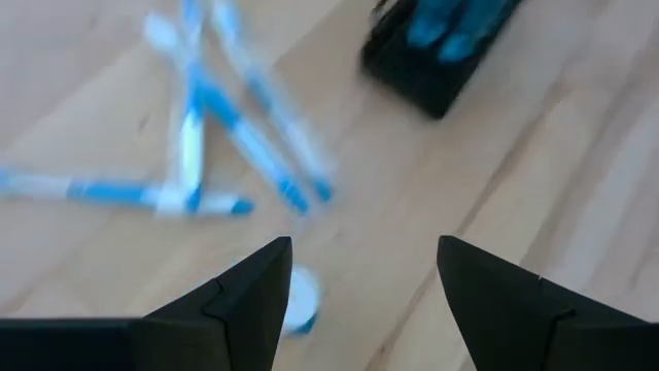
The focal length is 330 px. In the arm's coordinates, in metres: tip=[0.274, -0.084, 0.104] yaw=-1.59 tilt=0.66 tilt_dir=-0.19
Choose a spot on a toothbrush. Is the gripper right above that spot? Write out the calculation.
Toothbrush: at (271, 96)
Where the gripper would land: (324, 270)
Gap right in the image ≈ -0.041 m
Gap up in the image ≈ 0.127 m
Image right, in the arm's axes = (cos(yaw), sin(yaw)) = (cos(-1.59), sin(-1.59)) = (-0.019, -1.000)
Image up, in the arm's axes = (-sin(yaw), cos(yaw)) = (1.000, -0.019)
Move = gap right × image right + gap up × image up = -0.041 × (-0.019, -1.000) + 0.127 × (1.000, -0.019) = (0.128, 0.039) m
New position = tip + move = (0.274, -0.084) + (0.128, 0.039) = (0.402, -0.045) m
Distance to move = √(0.128² + 0.039²) = 0.134 m
Lined up (within 0.02 m)? 0.134 ≥ 0.02, so no
